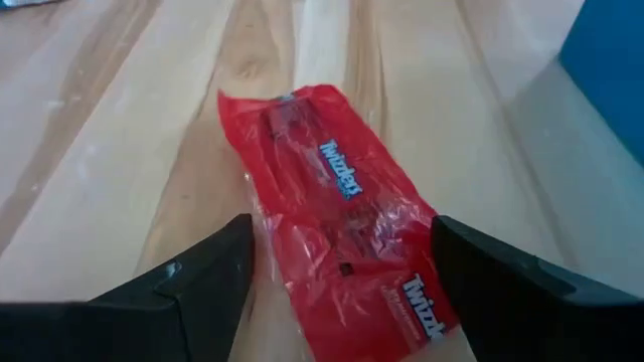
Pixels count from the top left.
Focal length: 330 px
the red candy packet near [347, 214] L-R distance from jaws: Left by 0.1 inches
Fingers up or down in cam image for the red candy packet near [347, 214]: Up
the red candy packet near [347, 214] depth estimate: 4.0 inches
